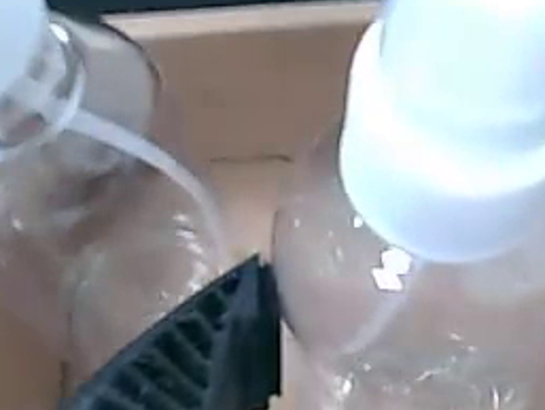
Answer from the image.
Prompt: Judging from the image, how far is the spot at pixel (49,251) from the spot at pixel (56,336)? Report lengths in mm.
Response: 37 mm

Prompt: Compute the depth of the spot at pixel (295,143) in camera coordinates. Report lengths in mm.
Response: 220 mm

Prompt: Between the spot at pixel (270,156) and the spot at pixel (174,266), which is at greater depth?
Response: The spot at pixel (270,156)

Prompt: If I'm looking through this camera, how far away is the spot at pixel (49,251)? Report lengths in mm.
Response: 141 mm

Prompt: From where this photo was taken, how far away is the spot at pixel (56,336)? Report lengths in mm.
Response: 174 mm

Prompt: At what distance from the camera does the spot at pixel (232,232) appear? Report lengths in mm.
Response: 223 mm

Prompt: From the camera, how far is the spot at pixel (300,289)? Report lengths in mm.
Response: 117 mm

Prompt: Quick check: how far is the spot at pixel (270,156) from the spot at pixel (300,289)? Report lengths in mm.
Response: 113 mm

